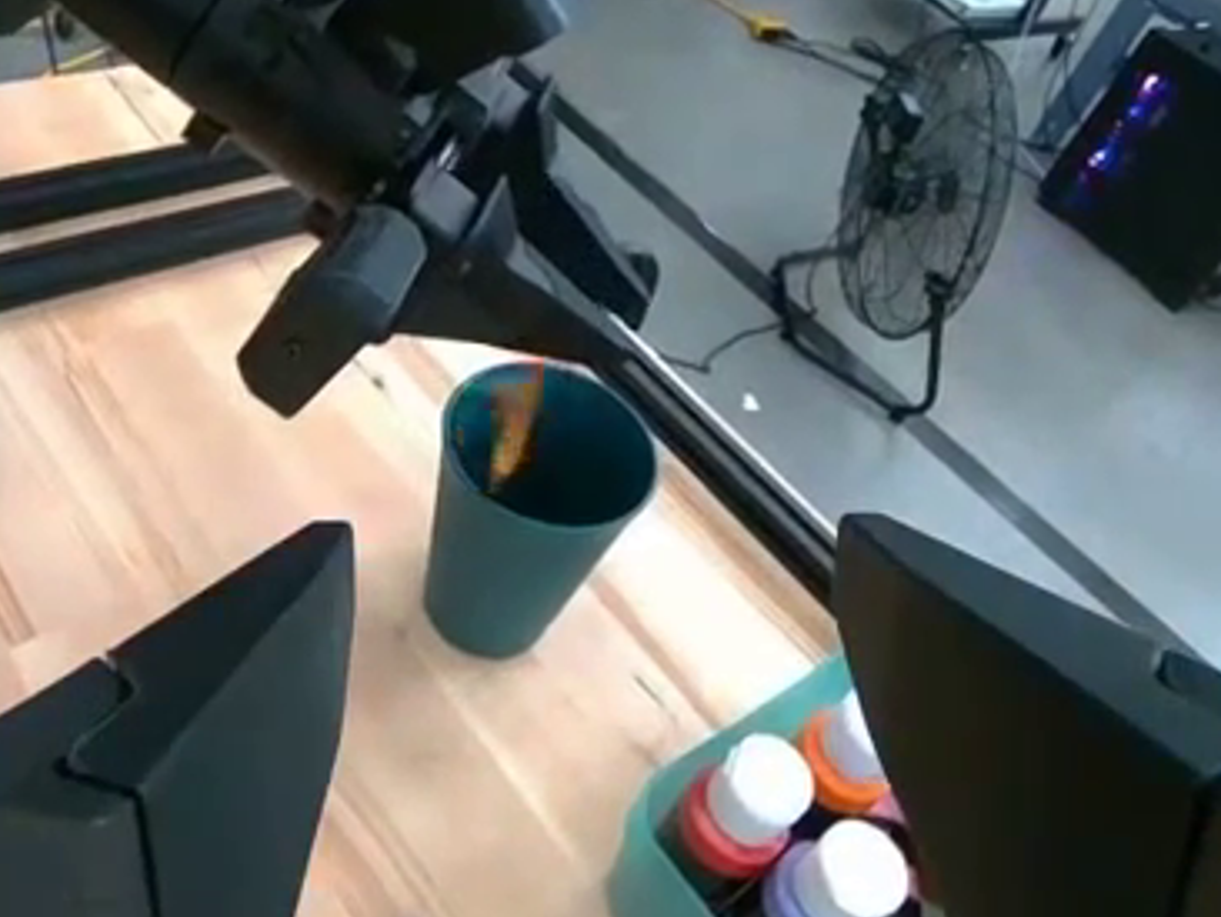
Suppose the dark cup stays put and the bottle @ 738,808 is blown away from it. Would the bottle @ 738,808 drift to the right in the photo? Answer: yes
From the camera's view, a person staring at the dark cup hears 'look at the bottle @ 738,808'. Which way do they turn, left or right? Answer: right
